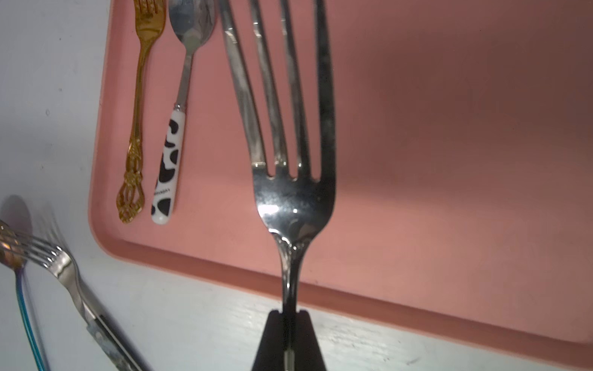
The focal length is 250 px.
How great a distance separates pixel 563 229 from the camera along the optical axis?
0.165 metres

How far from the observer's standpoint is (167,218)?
191 mm

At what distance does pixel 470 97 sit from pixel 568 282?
12.4cm

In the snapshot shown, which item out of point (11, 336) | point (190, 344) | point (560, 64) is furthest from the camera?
point (11, 336)

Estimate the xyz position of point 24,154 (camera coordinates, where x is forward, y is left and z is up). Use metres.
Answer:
(0.223, 0.251, 0.027)

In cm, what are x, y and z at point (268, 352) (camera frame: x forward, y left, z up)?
(7.3, 0.8, -4.4)

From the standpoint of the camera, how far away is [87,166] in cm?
21.4

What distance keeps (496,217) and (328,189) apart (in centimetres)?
13.8

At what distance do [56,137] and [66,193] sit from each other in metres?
0.048

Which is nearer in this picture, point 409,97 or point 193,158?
point 409,97

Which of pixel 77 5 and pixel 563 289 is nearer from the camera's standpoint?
pixel 563 289

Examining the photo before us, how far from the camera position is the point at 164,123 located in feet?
0.656

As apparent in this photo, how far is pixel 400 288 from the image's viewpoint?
0.592ft

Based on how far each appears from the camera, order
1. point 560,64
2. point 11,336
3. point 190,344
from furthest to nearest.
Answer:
point 11,336, point 190,344, point 560,64

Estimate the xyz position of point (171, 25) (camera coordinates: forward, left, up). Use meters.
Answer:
(0.191, 0.097, 0.116)

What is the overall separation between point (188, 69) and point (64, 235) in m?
0.179

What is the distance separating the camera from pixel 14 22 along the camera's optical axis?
0.221 metres

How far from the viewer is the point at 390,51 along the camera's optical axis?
0.573ft

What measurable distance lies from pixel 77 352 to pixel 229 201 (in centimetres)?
19.5

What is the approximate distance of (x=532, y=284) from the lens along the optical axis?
169 mm

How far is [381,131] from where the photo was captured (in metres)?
0.178

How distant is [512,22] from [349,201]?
0.148 m
